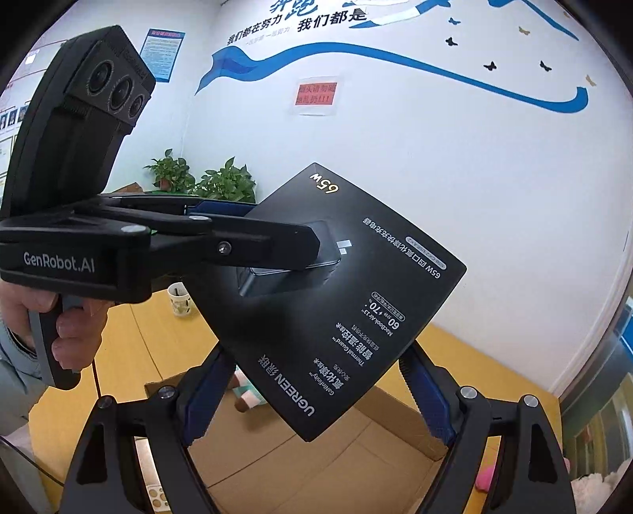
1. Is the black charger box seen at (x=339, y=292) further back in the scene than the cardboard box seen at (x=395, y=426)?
no
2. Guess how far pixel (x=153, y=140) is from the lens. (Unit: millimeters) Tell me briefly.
Maybe 1617 mm.
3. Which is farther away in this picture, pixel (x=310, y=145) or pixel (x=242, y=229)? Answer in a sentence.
Pixel (x=310, y=145) is more distant.
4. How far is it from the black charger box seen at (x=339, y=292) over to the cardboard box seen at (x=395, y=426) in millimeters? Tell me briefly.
Somewhere around 445 mm.
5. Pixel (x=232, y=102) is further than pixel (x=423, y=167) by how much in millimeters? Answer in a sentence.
Pixel (x=232, y=102) is farther by 548 mm.
